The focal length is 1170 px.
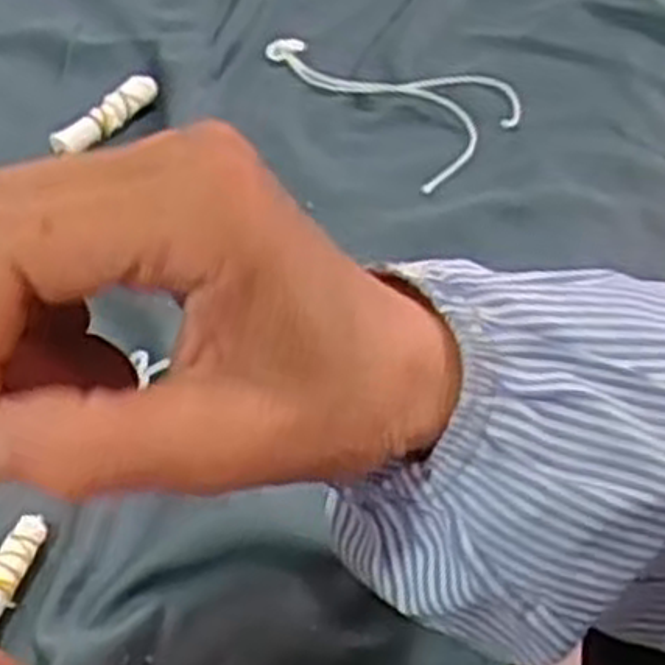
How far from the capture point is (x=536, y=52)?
668 mm

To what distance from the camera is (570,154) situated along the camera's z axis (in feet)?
1.995

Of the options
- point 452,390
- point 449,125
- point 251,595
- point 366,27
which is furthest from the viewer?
point 366,27

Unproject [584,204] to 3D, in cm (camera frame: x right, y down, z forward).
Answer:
(12.5, -6.3, 58.8)

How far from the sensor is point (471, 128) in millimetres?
615

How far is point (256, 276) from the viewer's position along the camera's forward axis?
24.1 cm

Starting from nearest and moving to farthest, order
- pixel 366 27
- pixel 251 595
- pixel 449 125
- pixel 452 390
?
1. pixel 452 390
2. pixel 251 595
3. pixel 449 125
4. pixel 366 27

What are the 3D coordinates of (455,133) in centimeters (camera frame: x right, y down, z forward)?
(6.4, -10.3, 61.5)

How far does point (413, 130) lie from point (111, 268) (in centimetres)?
41.3

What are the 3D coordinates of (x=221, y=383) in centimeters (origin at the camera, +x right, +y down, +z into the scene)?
(-2.3, 1.1, 24.6)

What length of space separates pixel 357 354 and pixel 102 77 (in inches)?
17.26

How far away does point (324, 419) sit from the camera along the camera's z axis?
255 mm

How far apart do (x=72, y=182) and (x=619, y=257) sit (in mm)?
390

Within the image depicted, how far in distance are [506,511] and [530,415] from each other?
2.5 centimetres

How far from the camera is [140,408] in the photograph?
0.758 ft

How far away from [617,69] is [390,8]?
0.454 ft

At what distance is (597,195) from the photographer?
1.948ft

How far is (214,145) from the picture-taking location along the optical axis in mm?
250

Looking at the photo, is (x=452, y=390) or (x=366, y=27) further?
(x=366, y=27)

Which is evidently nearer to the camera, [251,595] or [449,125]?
[251,595]

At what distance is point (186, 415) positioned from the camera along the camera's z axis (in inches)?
9.29

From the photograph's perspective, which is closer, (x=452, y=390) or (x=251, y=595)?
(x=452, y=390)

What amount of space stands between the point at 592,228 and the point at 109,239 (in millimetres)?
391
